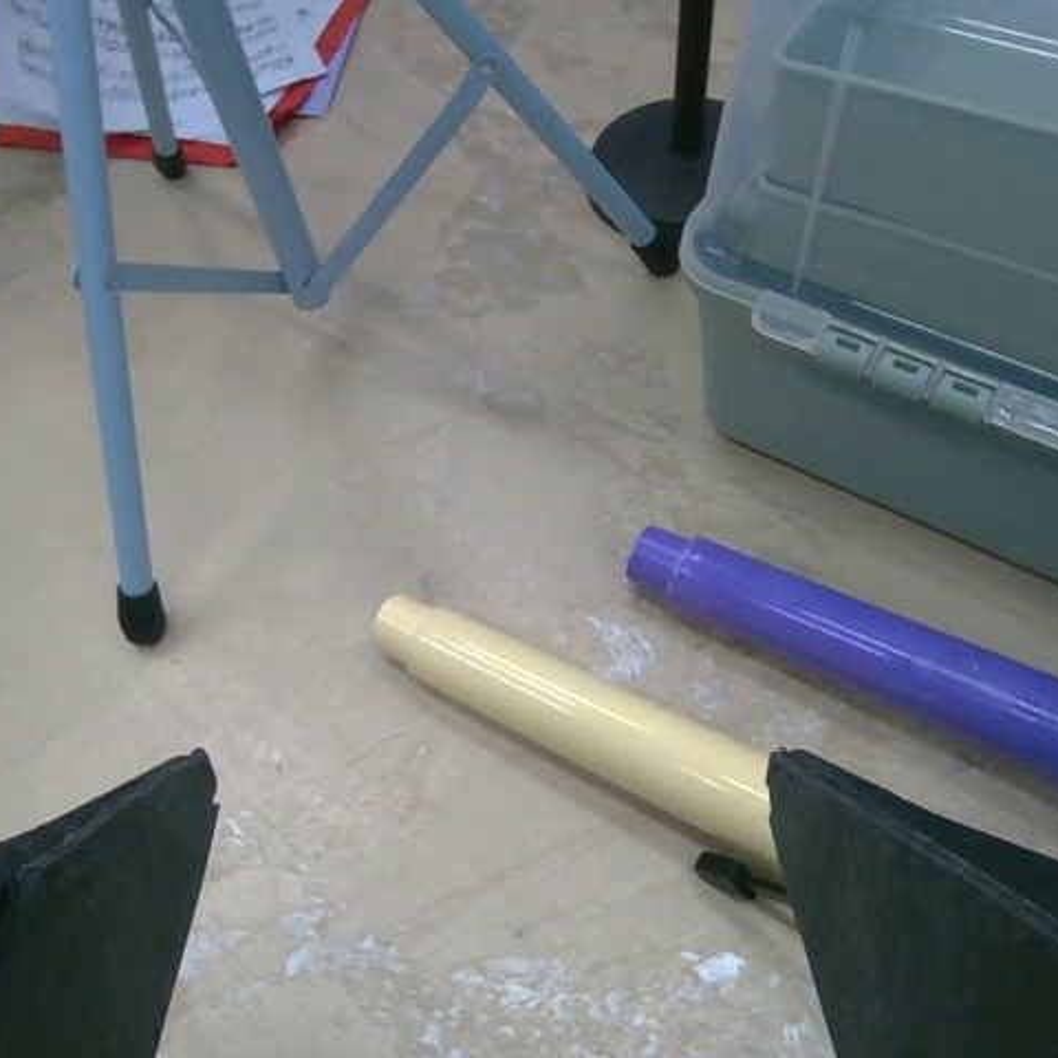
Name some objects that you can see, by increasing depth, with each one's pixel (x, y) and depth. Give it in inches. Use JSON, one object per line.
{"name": "blue metal tripod", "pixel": [93, 212], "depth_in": 12.7}
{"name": "cream cylindrical tube", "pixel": [699, 776], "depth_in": 13.0}
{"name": "black round stand", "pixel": [660, 150], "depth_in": 20.5}

